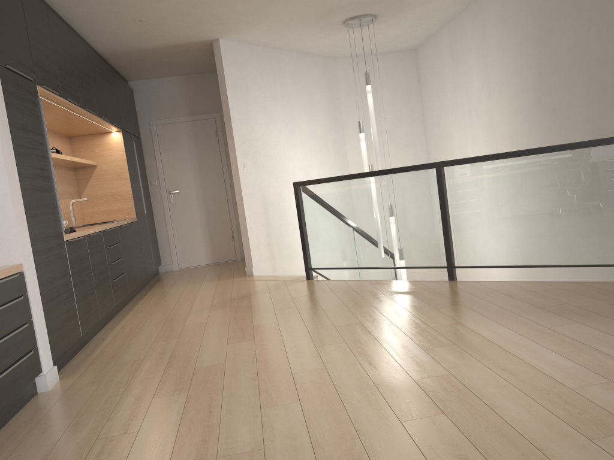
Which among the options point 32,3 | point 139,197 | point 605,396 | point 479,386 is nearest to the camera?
point 605,396

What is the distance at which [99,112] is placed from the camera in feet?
17.4

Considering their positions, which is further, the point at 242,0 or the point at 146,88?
the point at 146,88

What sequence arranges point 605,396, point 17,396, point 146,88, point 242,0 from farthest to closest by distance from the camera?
point 146,88 > point 242,0 > point 17,396 > point 605,396

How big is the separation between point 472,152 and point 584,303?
11.3 feet

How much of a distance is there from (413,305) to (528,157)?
140cm

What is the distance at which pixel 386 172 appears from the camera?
4.68 m

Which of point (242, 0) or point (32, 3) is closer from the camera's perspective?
point (32, 3)

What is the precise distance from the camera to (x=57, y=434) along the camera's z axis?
2.42m

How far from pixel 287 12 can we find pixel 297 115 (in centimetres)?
174

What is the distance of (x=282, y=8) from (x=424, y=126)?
3421 mm

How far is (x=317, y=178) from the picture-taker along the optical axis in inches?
284

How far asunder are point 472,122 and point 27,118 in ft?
15.8

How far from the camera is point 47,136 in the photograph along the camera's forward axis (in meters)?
3.67

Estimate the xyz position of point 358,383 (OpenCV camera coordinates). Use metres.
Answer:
(0.24, 0.73, 2.54)

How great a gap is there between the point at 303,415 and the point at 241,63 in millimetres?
4829

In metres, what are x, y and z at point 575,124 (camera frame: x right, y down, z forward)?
(2.24, -0.88, 4.44)

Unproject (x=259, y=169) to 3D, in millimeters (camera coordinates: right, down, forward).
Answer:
(-560, -724, 6325)

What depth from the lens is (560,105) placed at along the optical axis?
4.60m

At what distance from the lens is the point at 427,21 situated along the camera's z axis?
6.39 meters

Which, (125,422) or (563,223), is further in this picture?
(563,223)

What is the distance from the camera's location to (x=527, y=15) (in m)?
4.89

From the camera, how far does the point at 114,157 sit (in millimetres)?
6228
